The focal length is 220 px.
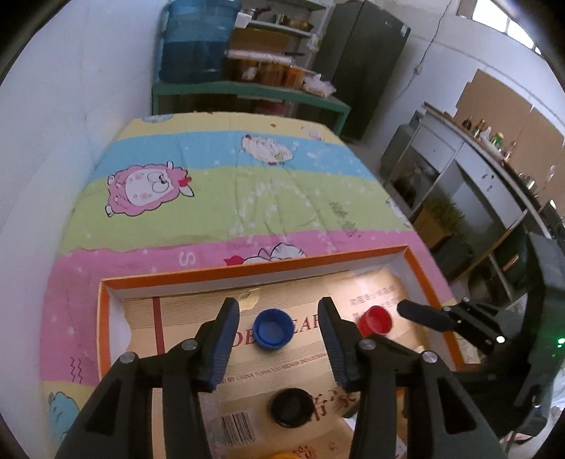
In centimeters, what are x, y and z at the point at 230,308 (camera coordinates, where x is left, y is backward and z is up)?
(2.5, -10.4, -3.1)

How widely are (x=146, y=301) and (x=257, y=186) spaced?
0.621 feet

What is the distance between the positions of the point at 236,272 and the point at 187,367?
98mm

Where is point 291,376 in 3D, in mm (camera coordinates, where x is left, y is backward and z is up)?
(-9, -139, -96)

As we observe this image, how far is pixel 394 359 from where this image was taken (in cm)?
6.5

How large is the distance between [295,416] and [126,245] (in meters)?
0.202

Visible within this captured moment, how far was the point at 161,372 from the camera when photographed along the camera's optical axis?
0.193ft

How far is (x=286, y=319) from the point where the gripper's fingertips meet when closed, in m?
0.033

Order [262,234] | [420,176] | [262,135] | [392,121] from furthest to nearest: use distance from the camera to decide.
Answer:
[392,121], [420,176], [262,135], [262,234]

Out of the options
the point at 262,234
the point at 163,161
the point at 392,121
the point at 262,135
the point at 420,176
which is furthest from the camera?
the point at 392,121

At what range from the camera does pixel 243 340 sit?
0.491 ft

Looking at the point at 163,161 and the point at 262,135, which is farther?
the point at 262,135

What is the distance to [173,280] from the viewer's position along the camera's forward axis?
14.0cm

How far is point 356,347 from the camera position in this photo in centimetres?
7.4

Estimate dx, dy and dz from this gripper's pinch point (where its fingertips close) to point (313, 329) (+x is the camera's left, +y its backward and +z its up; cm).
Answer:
(-2.8, -3.8, -3.4)

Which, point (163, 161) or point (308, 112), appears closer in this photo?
point (163, 161)

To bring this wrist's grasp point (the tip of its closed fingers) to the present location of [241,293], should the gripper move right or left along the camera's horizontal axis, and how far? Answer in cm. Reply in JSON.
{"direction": "left", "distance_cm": 3.1}

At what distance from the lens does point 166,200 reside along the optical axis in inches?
8.55

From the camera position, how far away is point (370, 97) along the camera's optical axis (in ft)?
5.102

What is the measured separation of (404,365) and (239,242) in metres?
0.175

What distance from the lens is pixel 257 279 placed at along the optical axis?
0.173 m

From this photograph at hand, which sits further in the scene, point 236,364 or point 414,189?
point 414,189

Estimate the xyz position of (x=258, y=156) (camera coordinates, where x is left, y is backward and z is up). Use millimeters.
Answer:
(33, -317, 141)

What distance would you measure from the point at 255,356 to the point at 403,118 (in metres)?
2.222

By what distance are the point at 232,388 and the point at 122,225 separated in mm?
188

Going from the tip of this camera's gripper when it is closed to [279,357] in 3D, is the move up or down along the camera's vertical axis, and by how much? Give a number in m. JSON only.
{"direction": "down", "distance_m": 0.048}

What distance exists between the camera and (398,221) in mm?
311
